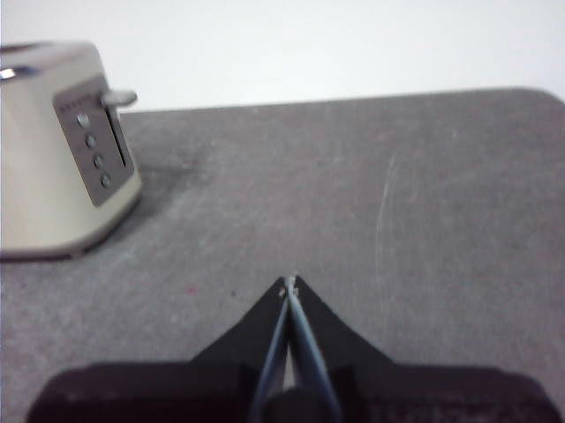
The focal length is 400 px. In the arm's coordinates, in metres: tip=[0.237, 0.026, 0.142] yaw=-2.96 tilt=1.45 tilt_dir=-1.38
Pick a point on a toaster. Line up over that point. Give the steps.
Toaster: at (71, 182)
Going straight down, the gripper lands: below the picture
Offset right in the picture ≈ -0.195 m
Offset up in the picture ≈ 0.227 m
Picture right, in the arm's axes = (cos(yaw), sin(yaw)) = (cos(-2.96), sin(-2.96)) = (-0.984, -0.181)
Picture up, in the arm's axes = (-sin(yaw), cos(yaw)) = (0.181, -0.984)
Move = offset right · picture right + offset up · picture up = -0.195 · (-0.984, -0.181) + 0.227 · (0.181, -0.984) = (0.233, -0.188) m
Goal = tip + move = (0.237, 0.026) + (0.233, -0.188) = (0.470, -0.162) m
Distance to move = √(0.233² + (-0.188)²) = 0.299 m
Lined up to begin with (within 0.02 m)? 0.299 ≥ 0.02, so no
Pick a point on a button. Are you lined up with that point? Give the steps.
Button: at (91, 141)
Going straight down, the gripper lands: below the picture
Offset right in the picture ≈ -0.185 m
Offset up in the picture ≈ 0.261 m
Picture right, in the arm's axes = (cos(yaw), sin(yaw)) = (cos(-2.96), sin(-2.96)) = (-0.984, -0.181)
Picture up, in the arm's axes = (-sin(yaw), cos(yaw)) = (0.181, -0.984)
Move = offset right · picture right + offset up · picture up = -0.185 · (-0.984, -0.181) + 0.261 · (0.181, -0.984) = (0.229, -0.223) m
Goal = tip + move = (0.237, 0.026) + (0.229, -0.223) = (0.466, -0.197) m
Distance to move = √(0.229² + (-0.223)²) = 0.320 m
Lined up (within 0.02 m)? 0.320 ≥ 0.02, so no
